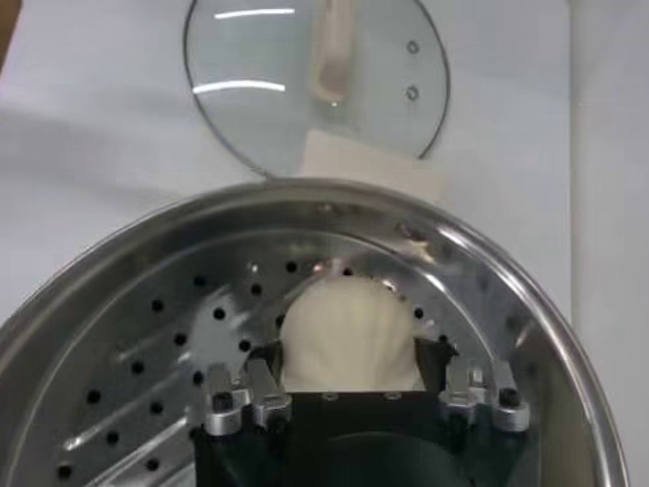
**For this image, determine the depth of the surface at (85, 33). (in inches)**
16.5

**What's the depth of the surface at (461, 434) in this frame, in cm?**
14.6

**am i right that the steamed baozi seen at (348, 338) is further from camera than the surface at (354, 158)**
no

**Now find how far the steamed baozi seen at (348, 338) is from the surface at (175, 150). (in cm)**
27.8

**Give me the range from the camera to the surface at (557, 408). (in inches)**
8.8

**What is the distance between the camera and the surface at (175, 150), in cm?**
41.3

